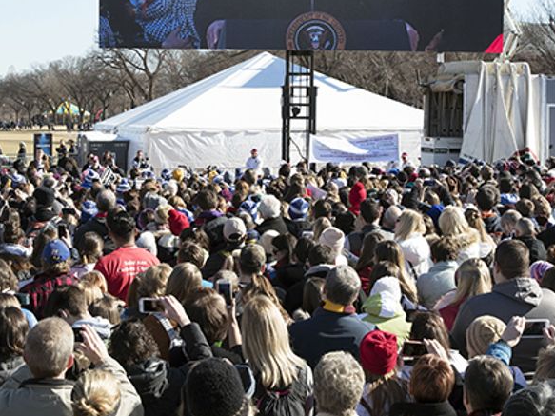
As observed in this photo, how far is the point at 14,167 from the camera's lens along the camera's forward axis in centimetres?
2242

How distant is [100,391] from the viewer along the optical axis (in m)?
4.15

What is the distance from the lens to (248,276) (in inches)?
291

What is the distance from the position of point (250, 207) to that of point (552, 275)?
606 centimetres

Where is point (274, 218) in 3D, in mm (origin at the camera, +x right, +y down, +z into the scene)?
(-27, 98, 10661)

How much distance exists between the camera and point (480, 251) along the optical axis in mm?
9009

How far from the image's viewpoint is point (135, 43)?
28254 mm

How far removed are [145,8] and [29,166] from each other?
8.74 metres

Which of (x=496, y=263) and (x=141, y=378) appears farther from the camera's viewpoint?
(x=496, y=263)

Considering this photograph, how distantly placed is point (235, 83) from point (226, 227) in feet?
85.5

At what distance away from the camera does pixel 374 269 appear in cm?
740

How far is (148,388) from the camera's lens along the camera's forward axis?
16.0ft

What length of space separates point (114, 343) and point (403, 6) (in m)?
24.6

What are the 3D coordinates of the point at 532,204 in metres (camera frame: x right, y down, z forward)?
(2.64, -0.04, 11.59)

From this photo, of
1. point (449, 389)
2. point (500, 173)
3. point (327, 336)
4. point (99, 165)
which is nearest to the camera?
point (449, 389)

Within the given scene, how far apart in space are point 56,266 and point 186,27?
2182 centimetres

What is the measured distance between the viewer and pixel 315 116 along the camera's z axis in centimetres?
2867

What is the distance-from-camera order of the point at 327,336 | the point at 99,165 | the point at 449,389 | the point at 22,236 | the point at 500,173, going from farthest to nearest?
1. the point at 99,165
2. the point at 500,173
3. the point at 22,236
4. the point at 327,336
5. the point at 449,389

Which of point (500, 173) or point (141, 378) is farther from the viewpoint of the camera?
point (500, 173)

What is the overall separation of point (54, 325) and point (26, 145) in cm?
6075

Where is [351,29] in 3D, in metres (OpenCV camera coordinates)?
(1.91, -4.61, 28.76)

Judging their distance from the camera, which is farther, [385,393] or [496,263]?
[496,263]

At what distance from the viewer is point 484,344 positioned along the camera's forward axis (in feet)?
17.3
